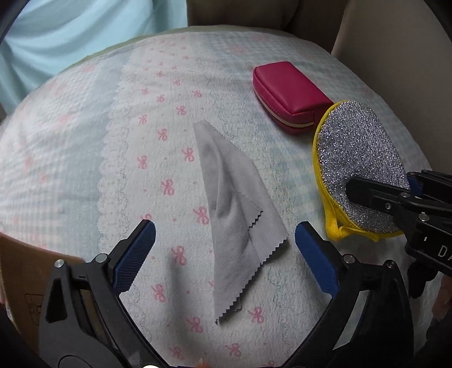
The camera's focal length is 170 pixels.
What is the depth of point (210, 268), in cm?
11.8
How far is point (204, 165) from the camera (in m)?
0.159
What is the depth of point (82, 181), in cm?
14.2
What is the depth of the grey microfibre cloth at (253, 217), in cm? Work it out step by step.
Real size ≈ 5.7 cm
Edge pixels: (210, 223), (279, 215)
Size in pixels = √((279 - 210)² + (223 - 215)²) = 69 px
Distance from the camera = focal length × real size / size in pixels = 170 × 5.7 / 69 = 14.0 cm
